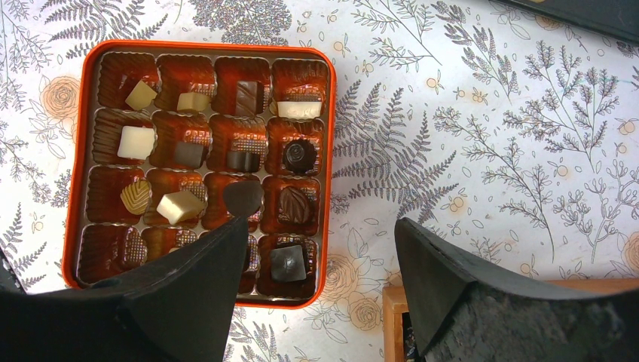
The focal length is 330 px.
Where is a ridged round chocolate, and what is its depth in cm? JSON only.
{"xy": [294, 200], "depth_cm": 26.6}
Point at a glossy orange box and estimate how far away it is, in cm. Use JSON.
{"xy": [116, 240], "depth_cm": 25.8}
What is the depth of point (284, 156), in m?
0.27
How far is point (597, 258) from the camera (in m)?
0.27
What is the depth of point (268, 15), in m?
0.29
